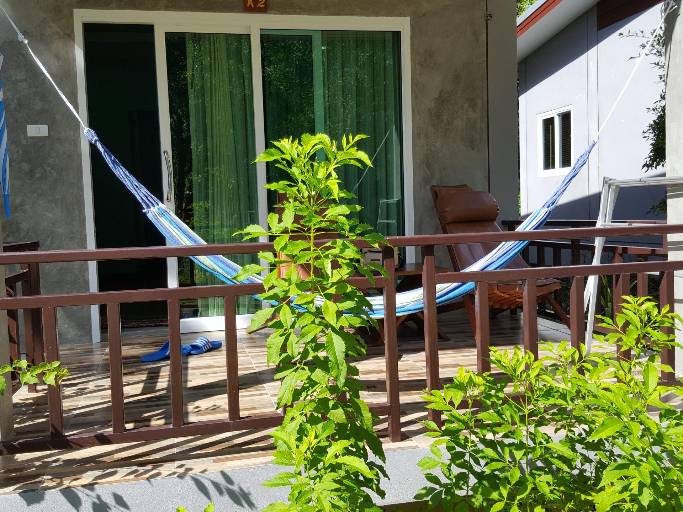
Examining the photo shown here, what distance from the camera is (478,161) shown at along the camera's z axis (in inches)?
219

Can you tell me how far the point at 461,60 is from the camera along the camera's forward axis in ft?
17.8

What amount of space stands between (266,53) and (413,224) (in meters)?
1.79

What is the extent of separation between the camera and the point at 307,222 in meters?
1.72

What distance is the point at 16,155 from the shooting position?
4.61 m

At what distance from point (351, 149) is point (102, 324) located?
176 inches

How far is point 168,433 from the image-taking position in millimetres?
2366

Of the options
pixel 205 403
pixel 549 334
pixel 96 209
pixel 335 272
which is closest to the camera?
pixel 335 272

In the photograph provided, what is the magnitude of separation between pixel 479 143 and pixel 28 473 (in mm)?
4317

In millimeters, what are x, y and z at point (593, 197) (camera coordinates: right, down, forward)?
(3481, -805, 9217)

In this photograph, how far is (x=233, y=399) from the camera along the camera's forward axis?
7.99 feet

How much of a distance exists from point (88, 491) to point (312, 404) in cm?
105

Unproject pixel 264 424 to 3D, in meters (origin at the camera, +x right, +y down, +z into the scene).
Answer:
(-0.29, 0.63, 2.45)

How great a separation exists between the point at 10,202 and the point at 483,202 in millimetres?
3447

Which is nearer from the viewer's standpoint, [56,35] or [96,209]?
[56,35]

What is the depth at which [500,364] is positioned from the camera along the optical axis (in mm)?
1942

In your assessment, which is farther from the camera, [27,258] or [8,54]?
[8,54]

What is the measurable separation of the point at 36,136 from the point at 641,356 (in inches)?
165

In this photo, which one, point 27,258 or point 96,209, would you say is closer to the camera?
point 27,258

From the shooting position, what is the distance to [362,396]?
10.2 feet

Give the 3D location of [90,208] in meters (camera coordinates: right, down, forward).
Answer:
(-1.84, -0.35, 4.75)

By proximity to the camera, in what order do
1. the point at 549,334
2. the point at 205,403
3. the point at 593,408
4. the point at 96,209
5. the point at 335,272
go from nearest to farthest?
the point at 335,272, the point at 593,408, the point at 205,403, the point at 549,334, the point at 96,209

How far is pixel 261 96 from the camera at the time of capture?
502 cm
